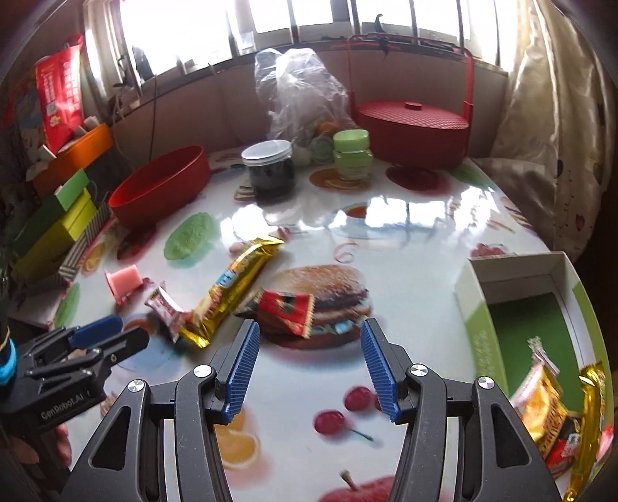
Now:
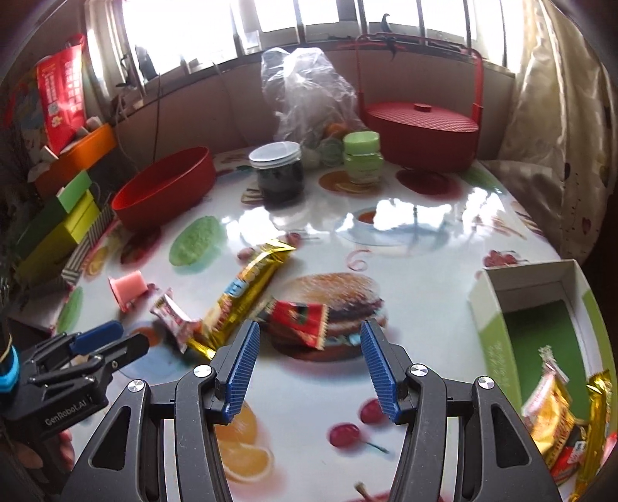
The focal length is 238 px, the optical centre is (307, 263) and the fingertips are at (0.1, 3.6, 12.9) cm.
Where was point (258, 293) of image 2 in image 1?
[247, 285]
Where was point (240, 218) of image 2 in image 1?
[233, 215]
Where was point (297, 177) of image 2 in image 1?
[289, 175]
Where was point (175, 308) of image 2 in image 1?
[168, 300]
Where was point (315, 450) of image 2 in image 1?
[301, 437]
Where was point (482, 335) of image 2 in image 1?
[468, 325]
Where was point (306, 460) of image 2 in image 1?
[292, 447]
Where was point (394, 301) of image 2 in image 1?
[380, 292]
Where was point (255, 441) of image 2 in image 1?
[242, 428]
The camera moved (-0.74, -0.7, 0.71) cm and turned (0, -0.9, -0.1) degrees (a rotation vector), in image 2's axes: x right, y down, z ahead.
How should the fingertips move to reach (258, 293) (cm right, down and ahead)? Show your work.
Match in image 1: (247, 285)
Lens distortion: small
Without the rotation = (247, 285) rotated by (0, 0.9, 0.1) degrees = (251, 285)
Parallax in y = 285 - 293 = -8 px, too small to triangulate
Estimated depth ~ 20.5 cm
Right of the camera ~ -4.4 cm
Down from the camera ~ 2.7 cm
From the fingertips = (right, down, depth) - fingertips = (-4.4, 2.7, 20.5) - (0.1, 3.6, 12.9) = (-4.5, -0.9, 7.6) cm
Would closing now pinch that exact spot? no
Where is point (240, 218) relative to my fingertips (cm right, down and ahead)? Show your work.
Match in image 1: (233, 215)
Lens distortion: small
Without the rotation = (233, 215) rotated by (0, 0.9, 0.1) degrees = (237, 215)
Parallax in x = 237 - 240 = -3 px, too small to triangulate
Estimated depth ~ 29.4 cm
Right of the camera ~ -8.6 cm
Down from the camera ~ -5.7 cm
From the fingertips = (right, down, depth) - fingertips = (-8.6, -5.7, 29.4) - (0.1, 3.6, 12.9) = (-8.7, -9.3, 16.5) cm
Would closing now pinch that exact spot? no
